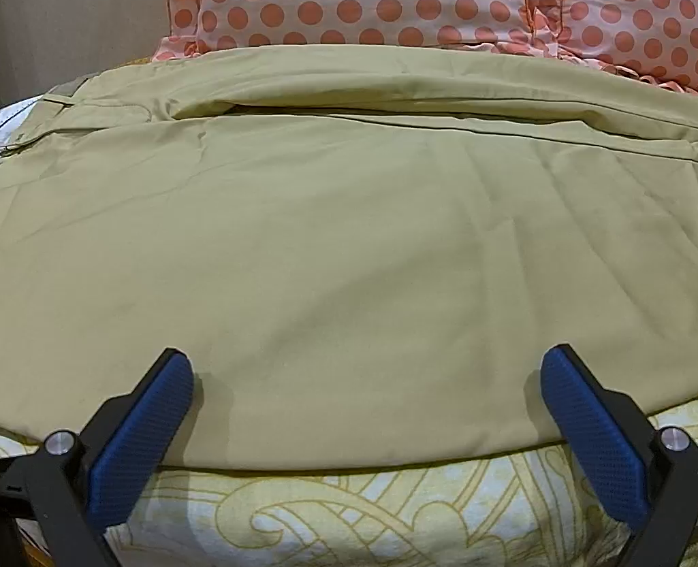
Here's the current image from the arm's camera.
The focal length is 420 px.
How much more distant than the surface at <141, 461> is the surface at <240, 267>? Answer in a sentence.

The difference in camera distance, the surface at <240, 267> minus the surface at <141, 461>, is 6.8 cm.

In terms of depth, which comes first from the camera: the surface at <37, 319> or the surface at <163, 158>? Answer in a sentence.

Out of the surface at <37, 319> and the surface at <163, 158>, closest to the camera is the surface at <37, 319>.

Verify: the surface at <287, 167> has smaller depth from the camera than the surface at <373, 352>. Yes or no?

No.

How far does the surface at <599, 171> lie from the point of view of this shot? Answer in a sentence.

The surface at <599, 171> is at a depth of 19.4 cm.

